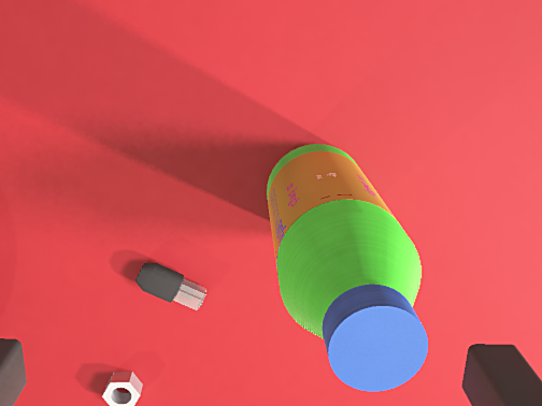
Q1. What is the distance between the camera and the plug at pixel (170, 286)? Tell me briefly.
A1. Roughly 30.6 centimeters from the viewpoint.

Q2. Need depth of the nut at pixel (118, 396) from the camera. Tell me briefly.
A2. About 33.8 centimeters.

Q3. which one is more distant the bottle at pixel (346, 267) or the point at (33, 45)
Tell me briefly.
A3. The point at (33, 45), by depth.

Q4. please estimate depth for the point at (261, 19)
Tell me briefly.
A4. Approximately 27.1 centimeters.

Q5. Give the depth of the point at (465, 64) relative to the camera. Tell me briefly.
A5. Roughly 28.4 centimeters from the viewpoint.

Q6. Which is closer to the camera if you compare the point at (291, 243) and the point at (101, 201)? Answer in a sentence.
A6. The closer one is the point at (291, 243).

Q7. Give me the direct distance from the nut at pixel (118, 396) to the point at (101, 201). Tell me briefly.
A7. Roughly 12.4 centimeters.

